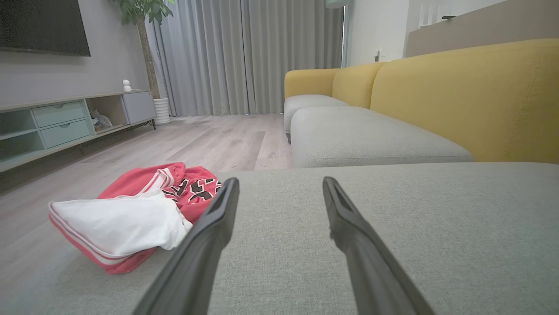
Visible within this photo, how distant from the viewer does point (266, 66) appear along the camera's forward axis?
348.3 centimetres

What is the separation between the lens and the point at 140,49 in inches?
116.09

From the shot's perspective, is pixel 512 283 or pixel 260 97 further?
pixel 260 97

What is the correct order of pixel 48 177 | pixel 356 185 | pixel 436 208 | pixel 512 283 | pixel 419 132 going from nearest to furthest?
pixel 512 283
pixel 436 208
pixel 356 185
pixel 419 132
pixel 48 177

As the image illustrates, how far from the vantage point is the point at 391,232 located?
266 millimetres

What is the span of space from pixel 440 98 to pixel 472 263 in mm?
912

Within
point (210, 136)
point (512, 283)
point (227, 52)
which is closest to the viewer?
point (512, 283)

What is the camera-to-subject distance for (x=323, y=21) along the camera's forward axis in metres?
3.274

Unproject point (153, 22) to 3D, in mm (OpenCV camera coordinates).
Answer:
(-1948, -2253, 3216)

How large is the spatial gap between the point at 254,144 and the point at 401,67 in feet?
4.226

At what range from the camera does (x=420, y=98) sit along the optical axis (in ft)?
3.366

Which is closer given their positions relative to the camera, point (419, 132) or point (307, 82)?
point (419, 132)

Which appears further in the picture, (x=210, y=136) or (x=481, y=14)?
(x=210, y=136)

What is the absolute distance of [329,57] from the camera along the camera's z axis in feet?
11.315

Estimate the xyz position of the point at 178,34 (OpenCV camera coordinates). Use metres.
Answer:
(-1.587, -2.098, 3.304)

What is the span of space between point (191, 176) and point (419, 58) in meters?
1.285

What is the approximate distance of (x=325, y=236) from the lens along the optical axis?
26.7 centimetres

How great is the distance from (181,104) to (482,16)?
12.495 feet

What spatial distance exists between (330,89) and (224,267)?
284.9 cm

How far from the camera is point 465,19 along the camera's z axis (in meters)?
1.097

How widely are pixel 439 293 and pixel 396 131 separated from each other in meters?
0.727

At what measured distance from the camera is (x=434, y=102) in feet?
3.021

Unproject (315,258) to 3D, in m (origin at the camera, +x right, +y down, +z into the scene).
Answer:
(0.040, 0.102, 0.236)
